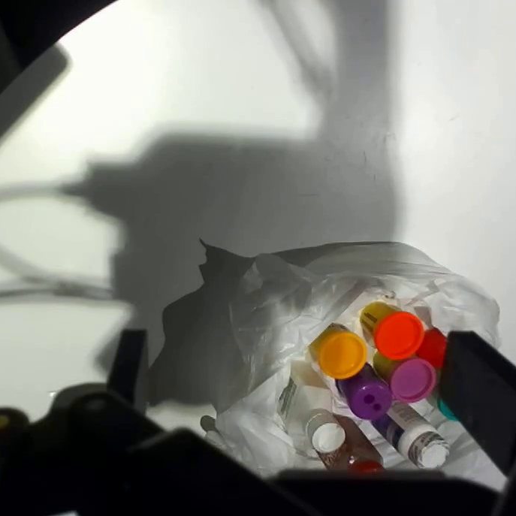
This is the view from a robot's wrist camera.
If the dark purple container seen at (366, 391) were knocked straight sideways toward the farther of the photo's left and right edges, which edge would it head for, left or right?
Left
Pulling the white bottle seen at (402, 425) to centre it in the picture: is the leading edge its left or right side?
Left
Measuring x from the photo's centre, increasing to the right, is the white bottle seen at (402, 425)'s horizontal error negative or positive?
Positive
